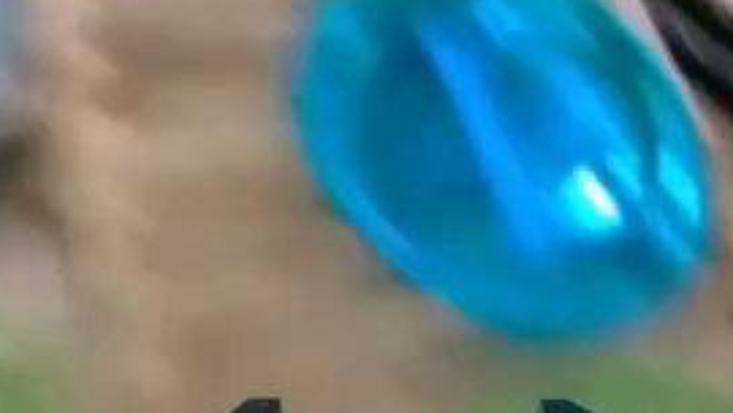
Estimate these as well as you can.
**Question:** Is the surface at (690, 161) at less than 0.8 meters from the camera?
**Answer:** Yes.

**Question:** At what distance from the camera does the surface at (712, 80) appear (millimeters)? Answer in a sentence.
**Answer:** The range from the camera to the surface at (712, 80) is 628 millimeters.

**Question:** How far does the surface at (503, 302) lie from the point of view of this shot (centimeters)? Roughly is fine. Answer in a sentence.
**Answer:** The z-distance from the camera to the surface at (503, 302) is 25 centimeters.

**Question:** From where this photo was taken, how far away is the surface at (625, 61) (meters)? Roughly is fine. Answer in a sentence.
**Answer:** Relative to the camera, the surface at (625, 61) sits at a depth of 0.33 meters.

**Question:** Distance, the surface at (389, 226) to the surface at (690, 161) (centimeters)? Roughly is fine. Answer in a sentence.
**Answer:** Measured point to point, the surface at (389, 226) and the surface at (690, 161) are 13 centimeters apart.

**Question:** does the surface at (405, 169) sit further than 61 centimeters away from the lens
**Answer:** No.

